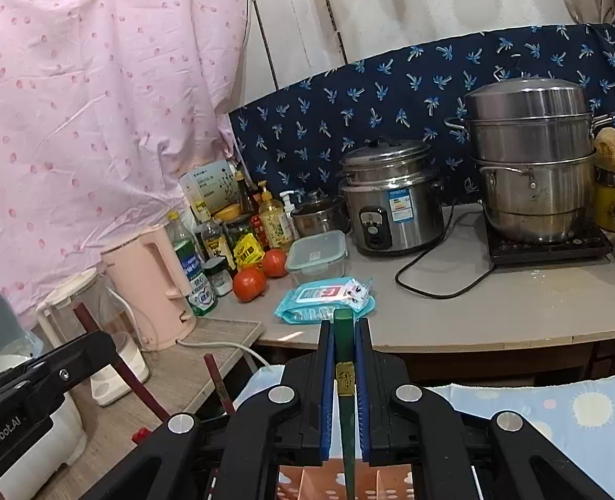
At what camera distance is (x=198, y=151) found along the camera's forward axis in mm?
1058

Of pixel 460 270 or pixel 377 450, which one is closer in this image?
pixel 377 450

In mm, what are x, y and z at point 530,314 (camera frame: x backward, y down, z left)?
(-437, 108, -365)

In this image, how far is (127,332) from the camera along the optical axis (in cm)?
62.8

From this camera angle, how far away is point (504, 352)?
46.4 centimetres

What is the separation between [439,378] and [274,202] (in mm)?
716

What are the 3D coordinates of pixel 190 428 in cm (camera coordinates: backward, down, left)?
(-6.4, 4.1, 2.8)

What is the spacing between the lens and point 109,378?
52.2 cm

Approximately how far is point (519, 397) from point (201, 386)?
0.489 metres

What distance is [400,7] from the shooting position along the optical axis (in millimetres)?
808

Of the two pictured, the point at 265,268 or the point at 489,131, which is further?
the point at 265,268

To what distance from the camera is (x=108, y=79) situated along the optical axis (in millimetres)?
702

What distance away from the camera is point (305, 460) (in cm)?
6.4

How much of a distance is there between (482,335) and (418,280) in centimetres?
22.5

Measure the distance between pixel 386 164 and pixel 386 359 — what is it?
0.666m

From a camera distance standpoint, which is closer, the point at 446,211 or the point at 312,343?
the point at 312,343

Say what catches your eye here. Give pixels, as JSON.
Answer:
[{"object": "gold band", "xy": [345, 370]}]

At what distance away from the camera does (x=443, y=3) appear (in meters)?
0.743
